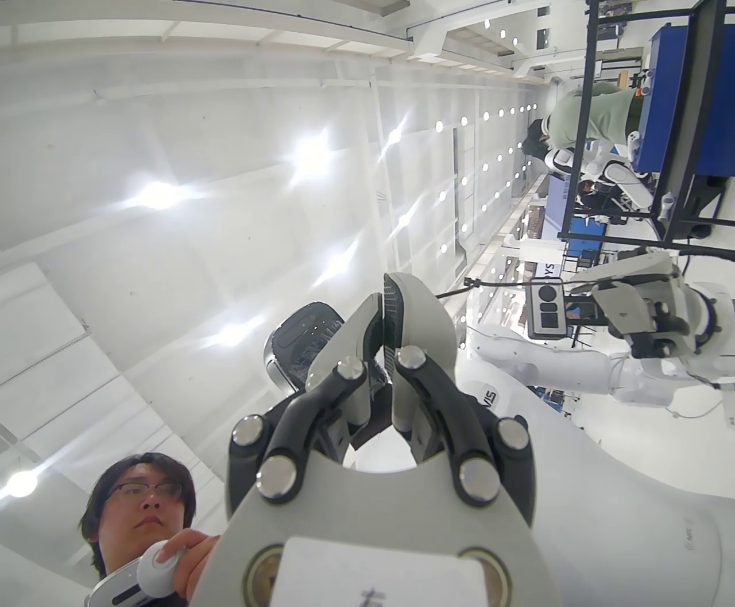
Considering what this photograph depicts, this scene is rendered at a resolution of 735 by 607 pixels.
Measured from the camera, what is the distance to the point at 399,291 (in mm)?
111

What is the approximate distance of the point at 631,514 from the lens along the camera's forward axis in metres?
0.304

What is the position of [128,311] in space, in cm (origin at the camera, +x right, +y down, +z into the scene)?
(-271.2, 26.5, 281.3)

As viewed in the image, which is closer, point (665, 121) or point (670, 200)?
point (670, 200)

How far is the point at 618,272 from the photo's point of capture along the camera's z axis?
6.99 inches

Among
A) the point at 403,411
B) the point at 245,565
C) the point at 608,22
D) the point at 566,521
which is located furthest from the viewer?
the point at 608,22

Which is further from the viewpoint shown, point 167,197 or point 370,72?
point 370,72

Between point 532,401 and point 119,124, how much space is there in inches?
157.93

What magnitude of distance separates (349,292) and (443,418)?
458.9cm

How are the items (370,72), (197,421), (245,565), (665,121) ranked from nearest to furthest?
(245,565) → (665,121) → (197,421) → (370,72)

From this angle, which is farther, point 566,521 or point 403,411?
point 566,521

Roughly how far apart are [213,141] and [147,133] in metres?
0.667

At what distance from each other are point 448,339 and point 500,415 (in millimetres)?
338

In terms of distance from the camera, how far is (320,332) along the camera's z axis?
0.495 meters

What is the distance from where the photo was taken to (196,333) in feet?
10.803

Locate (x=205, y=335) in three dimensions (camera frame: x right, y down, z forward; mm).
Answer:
(-2152, 609, 3364)

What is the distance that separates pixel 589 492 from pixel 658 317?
281mm

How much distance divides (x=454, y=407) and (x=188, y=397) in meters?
4.282

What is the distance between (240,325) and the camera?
3624mm

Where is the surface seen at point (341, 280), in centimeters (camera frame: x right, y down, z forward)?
(-53.6, -11.5, 451.7)

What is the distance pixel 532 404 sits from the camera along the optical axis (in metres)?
0.400

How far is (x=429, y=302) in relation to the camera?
10.6 cm

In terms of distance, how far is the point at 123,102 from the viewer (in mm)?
2535
